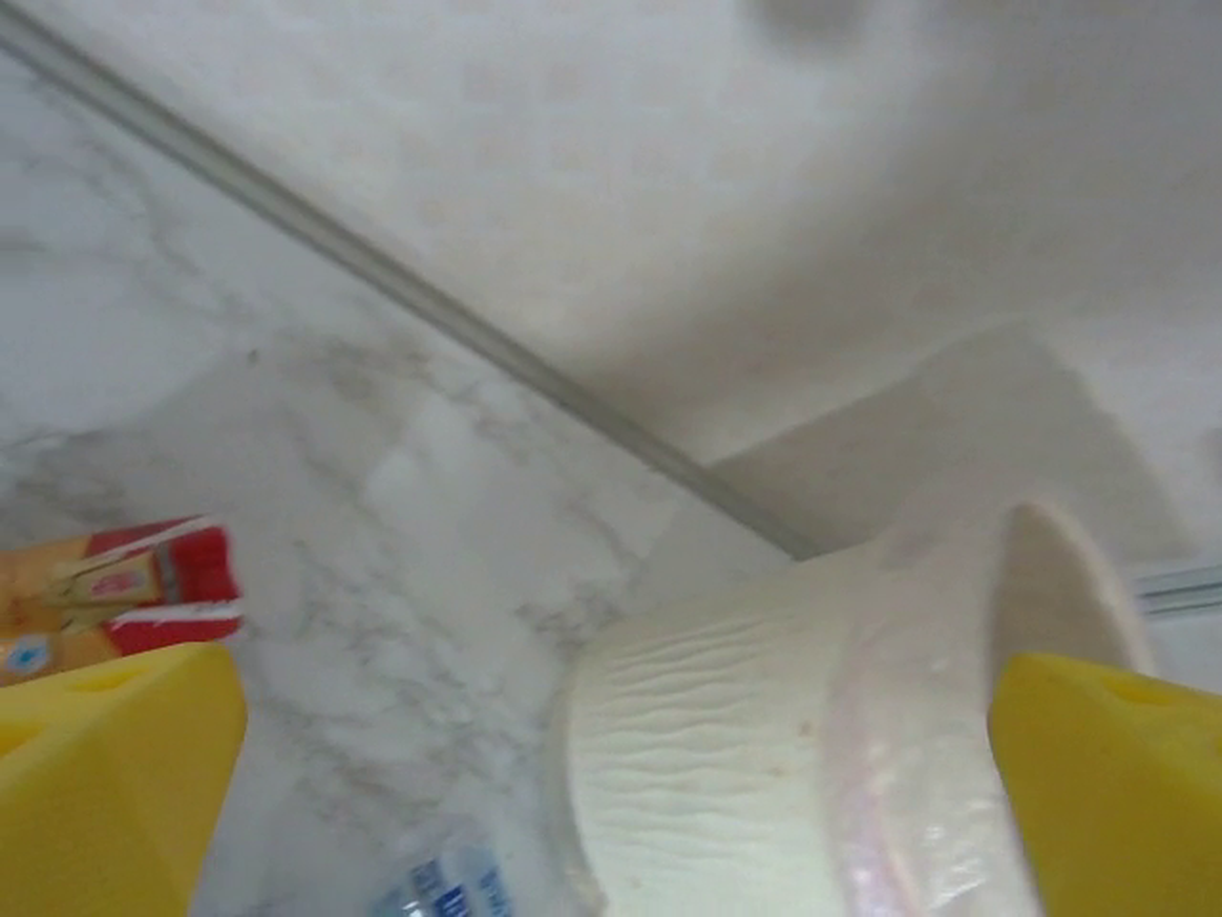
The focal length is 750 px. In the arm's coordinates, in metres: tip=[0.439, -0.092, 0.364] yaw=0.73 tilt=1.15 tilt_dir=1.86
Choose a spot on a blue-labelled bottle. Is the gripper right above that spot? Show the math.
Blue-labelled bottle: at (430, 889)
Spot straight below the gripper: (68, 771)
Gap right in the image ≈ 0.161 m
Gap up in the image ≈ -0.048 m
Image right, in the arm's axes = (cos(yaw), sin(yaw)) = (cos(0.73), sin(0.73)) = (0.745, 0.667)
Image up, in the arm's axes = (-sin(yaw), cos(yaw)) = (-0.667, 0.745)
Move = gap right × image right + gap up × image up = 0.161 × (0.745, 0.667) + (-0.048) × (-0.667, 0.745) = (0.152, 0.072) m
Target = tip + move = (0.439, -0.092) + (0.152, 0.072) = (0.591, -0.020) m
Distance to move = √(0.152² + 0.072²) = 0.168 m
Lined up (within 0.02 m)? 0.168 ≥ 0.02, so no
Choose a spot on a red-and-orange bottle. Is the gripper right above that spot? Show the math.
Red-and-orange bottle: at (134, 583)
Spot straight below the gripper: (68, 771)
Gap right in the image ≈ -0.007 m, after correcting for the viewing angle (in raw pixels, the point is right of the landing spot)
Gap up in the image ≈ 0.070 m
Image right, in the arm's axes = (cos(yaw), sin(yaw)) = (cos(0.73), sin(0.73)) = (0.745, 0.667)
Image up, in the arm's axes = (-sin(yaw), cos(yaw)) = (-0.667, 0.745)
Move = gap right × image right + gap up × image up = -0.007 × (0.745, 0.667) + 0.070 × (-0.667, 0.745) = (-0.052, 0.047) m
Target = tip + move = (0.439, -0.092) + (-0.052, 0.047) = (0.387, -0.045) m
Distance to move = √((-0.052)² + 0.047²) = 0.070 m
Lined up (within 0.02 m)? 0.070 ≥ 0.02, so no
